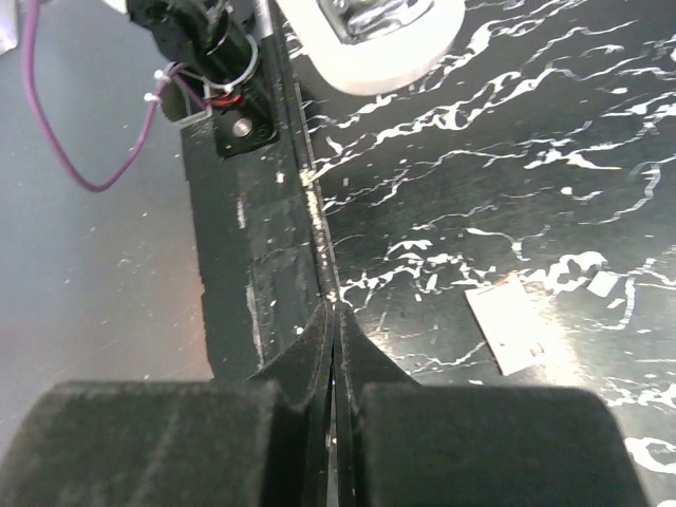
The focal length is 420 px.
depth of the point at x=346, y=141
In mm, please. Roughly is fine.
Answer:
It's about 388 millimetres away.
If you stretched a string from the point at x=531, y=294 straight to the point at x=102, y=230, how long would it be? In mm, please. Roughly is fine.
Answer:
Estimated: 442 millimetres.
Could you tell me how far apart the point at x=346, y=141 and the point at x=248, y=296 really are? In mm, please. Roughly is fine.
Answer:
Roughly 172 millimetres.
How far back from the point at x=531, y=294 is the point at x=248, y=296 along the optical axis? In mm, please. Roughly is fine.
Answer:
Just about 74 millimetres.
Depth of the point at x=231, y=332 from the viewer? In mm, please. Roughly is fine.
Answer:
Roughly 386 millimetres.
Could you estimate how far the point at x=144, y=74 is from the camera? In mm, please. Roughly is fine.
Answer:
Approximately 491 millimetres.
From where this photo was taken, how far away is the point at x=362, y=168? In mm, please. Roughly is fine.
Answer:
It's 377 millimetres away.
Please tell me the depth of the point at x=102, y=230 as seen from the camera. In mm, please. Roughly is fine.
Answer:
About 462 millimetres.
